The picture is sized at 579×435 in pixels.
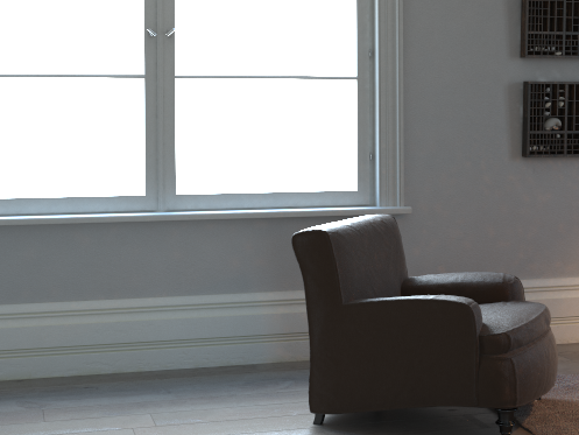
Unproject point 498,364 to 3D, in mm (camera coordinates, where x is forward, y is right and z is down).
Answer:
(3900, 772, 540)

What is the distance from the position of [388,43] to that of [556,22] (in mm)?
996

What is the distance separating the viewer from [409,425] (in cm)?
425

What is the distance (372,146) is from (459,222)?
633 millimetres

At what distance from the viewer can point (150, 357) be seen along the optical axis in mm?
5180

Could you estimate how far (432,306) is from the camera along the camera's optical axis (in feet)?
13.0

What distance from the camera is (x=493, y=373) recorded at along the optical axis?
3.90 metres

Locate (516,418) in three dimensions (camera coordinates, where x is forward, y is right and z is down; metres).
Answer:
(4.27, 0.92, 0.80)

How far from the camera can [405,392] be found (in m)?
4.04

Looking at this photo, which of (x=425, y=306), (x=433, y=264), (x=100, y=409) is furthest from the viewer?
(x=433, y=264)

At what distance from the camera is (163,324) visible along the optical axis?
5178 millimetres

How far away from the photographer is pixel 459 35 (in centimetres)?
552

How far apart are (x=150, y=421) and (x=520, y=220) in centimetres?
244

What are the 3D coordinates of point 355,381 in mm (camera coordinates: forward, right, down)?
(4123, 260, 639)

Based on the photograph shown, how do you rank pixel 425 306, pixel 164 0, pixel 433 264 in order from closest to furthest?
1. pixel 425 306
2. pixel 164 0
3. pixel 433 264

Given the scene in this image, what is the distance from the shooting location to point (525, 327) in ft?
13.2

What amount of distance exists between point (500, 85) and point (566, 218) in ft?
2.75

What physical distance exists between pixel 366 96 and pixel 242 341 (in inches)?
56.1

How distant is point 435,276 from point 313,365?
806 mm

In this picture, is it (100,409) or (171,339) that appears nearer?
(100,409)

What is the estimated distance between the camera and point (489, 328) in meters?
3.95

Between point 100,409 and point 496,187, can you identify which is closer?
point 100,409

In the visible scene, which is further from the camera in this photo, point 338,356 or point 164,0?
point 164,0
